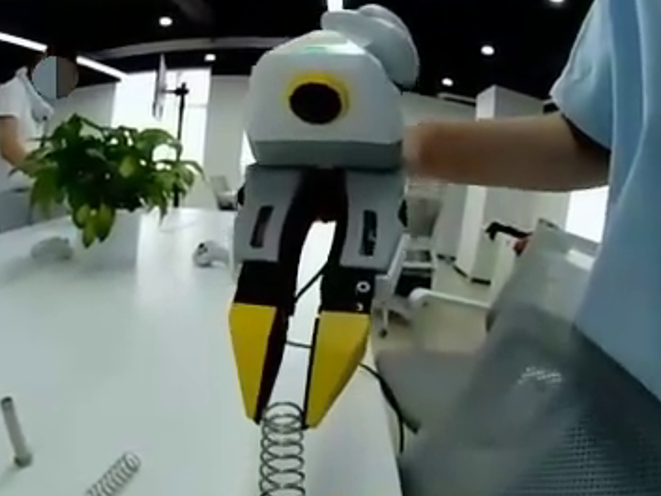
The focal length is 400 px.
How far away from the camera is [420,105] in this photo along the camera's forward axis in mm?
5335

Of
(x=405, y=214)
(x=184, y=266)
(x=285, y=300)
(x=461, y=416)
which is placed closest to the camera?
(x=285, y=300)

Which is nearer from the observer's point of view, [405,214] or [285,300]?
[285,300]

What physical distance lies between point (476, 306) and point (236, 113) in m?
5.060

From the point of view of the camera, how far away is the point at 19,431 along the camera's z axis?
199mm

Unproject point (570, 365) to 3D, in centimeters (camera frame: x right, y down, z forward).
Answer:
(15.7, 6.7, 21.4)

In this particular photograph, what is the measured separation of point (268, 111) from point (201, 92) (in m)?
6.045

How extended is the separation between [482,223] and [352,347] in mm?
4778

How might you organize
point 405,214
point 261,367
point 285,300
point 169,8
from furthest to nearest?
1. point 169,8
2. point 405,214
3. point 285,300
4. point 261,367

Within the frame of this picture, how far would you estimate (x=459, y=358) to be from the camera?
116.9cm

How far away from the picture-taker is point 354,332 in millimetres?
153

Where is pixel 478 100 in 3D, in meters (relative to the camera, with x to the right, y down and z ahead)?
(1.961, -2.014, 4.754)

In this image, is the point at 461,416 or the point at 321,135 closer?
the point at 321,135

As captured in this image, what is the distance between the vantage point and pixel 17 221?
1174 mm

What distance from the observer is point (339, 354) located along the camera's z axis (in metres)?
0.148

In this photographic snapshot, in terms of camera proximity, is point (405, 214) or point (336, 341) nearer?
point (336, 341)

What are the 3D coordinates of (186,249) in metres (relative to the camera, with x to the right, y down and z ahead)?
(-0.377, -0.003, 0.996)

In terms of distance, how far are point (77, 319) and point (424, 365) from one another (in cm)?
90.1

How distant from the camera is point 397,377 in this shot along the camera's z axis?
98.5 cm

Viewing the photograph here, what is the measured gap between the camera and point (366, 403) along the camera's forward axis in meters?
0.383

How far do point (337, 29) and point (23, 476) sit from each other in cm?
35.6

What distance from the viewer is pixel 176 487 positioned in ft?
0.740

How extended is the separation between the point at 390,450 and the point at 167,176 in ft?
2.311
